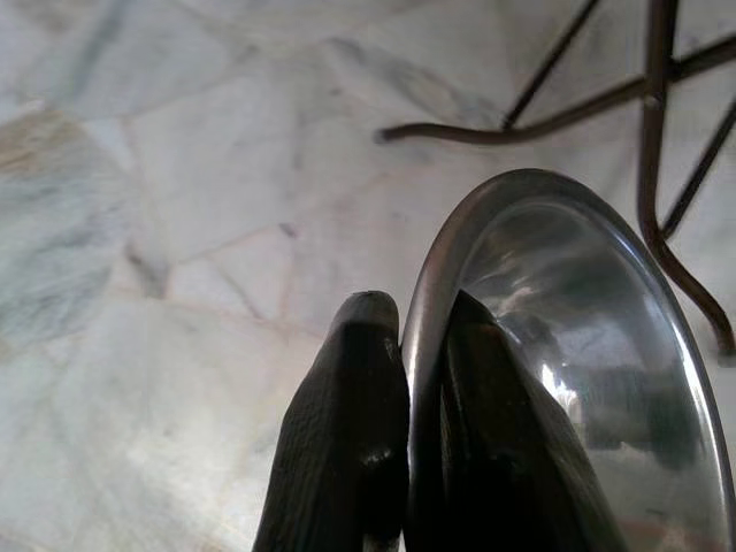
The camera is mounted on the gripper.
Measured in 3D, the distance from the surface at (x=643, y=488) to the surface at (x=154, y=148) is 91.4 centimeters.
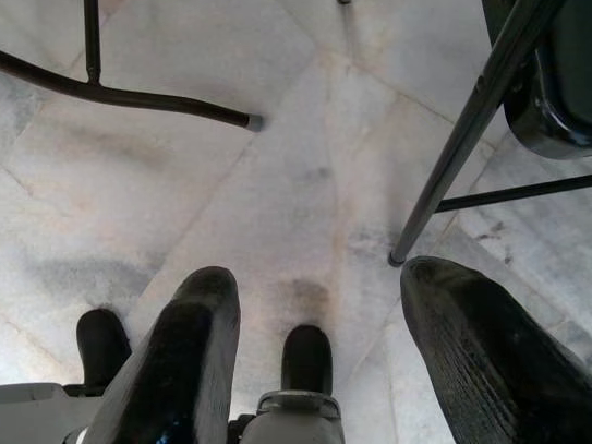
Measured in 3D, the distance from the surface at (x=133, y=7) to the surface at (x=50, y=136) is 25.7 centimeters.
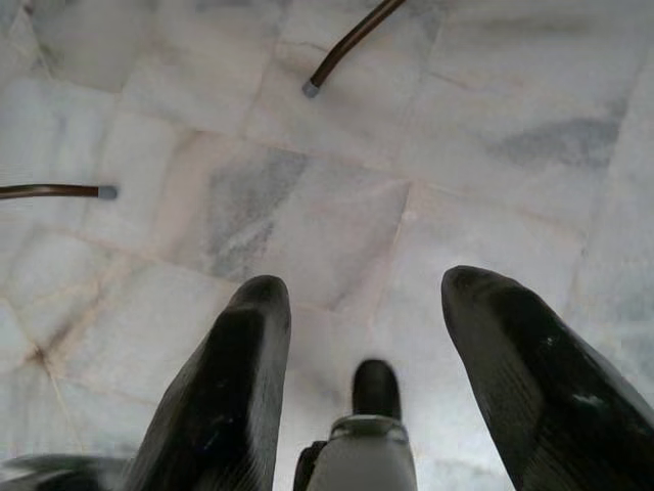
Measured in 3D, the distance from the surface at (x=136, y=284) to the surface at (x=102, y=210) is 16.8 centimeters.
